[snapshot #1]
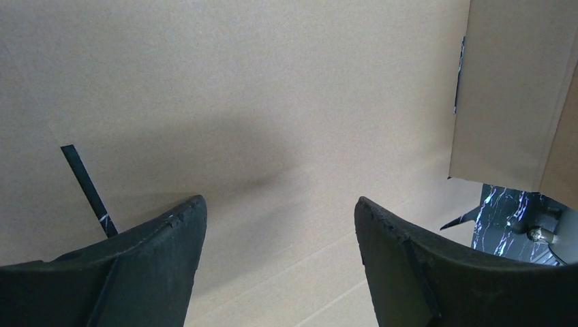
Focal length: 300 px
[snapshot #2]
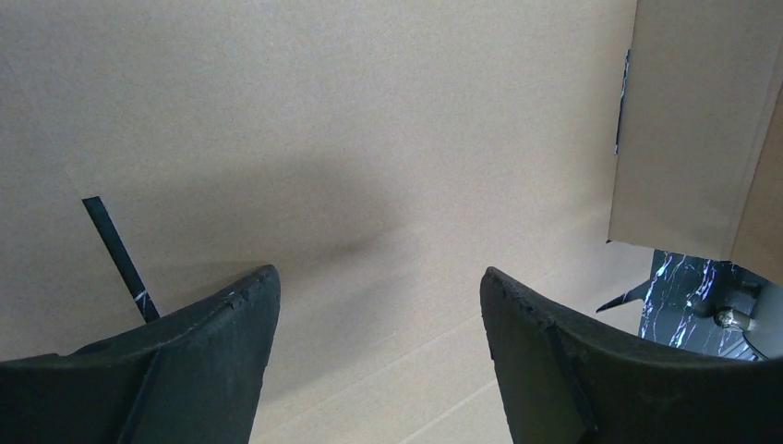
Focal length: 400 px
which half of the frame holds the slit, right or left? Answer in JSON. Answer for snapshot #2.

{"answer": "left"}

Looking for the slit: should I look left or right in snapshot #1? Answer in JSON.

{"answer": "left"}

